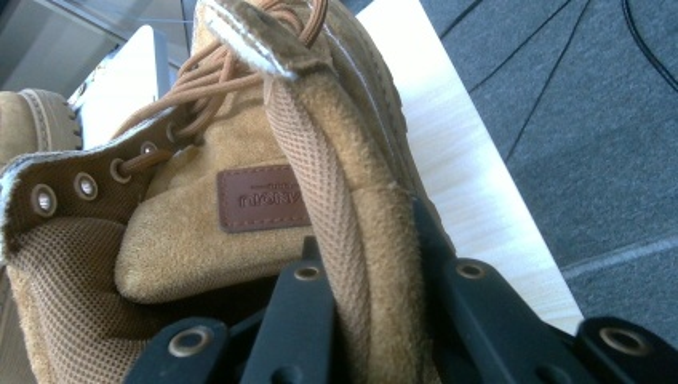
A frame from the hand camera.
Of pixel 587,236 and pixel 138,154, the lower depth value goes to pixel 138,154.
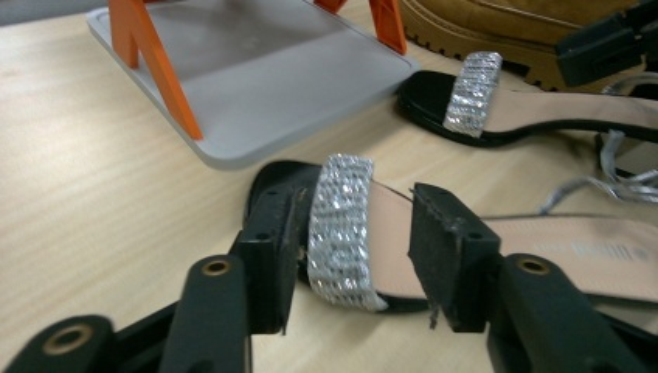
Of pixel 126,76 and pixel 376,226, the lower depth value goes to pixel 376,226.
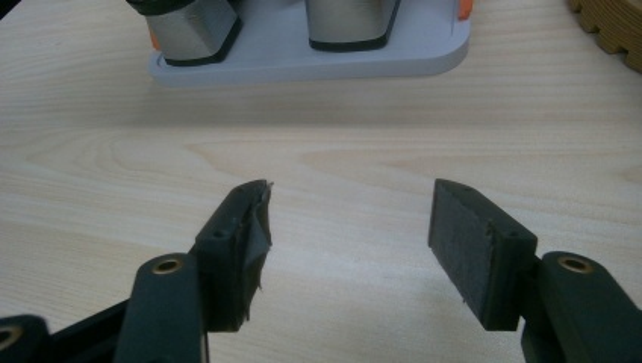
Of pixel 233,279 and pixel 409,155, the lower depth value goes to pixel 233,279.
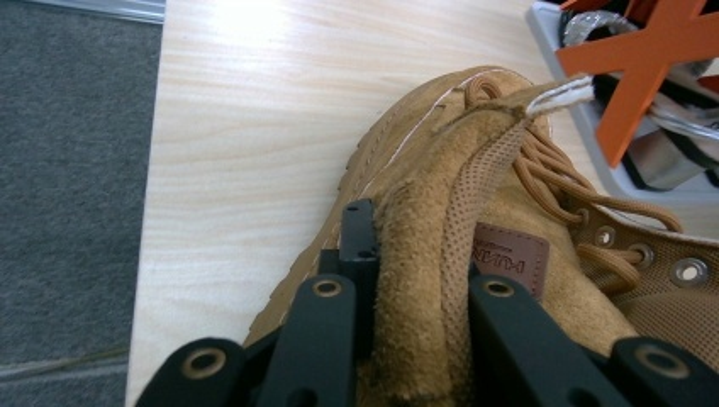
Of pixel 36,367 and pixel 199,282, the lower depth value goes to pixel 199,282.
